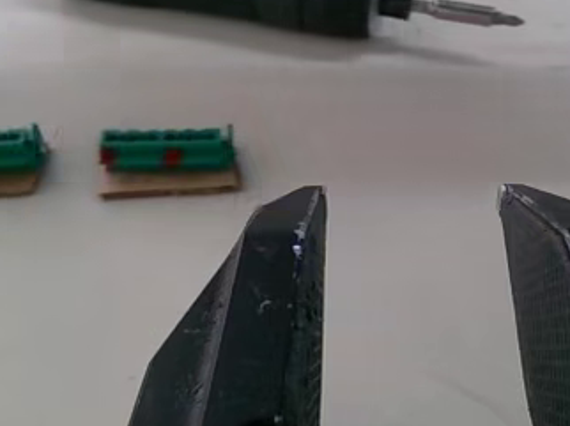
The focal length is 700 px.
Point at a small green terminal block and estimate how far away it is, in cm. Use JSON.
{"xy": [202, 149], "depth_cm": 26.0}
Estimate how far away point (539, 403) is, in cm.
8.3
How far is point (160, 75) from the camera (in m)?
0.316
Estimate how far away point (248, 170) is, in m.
0.273
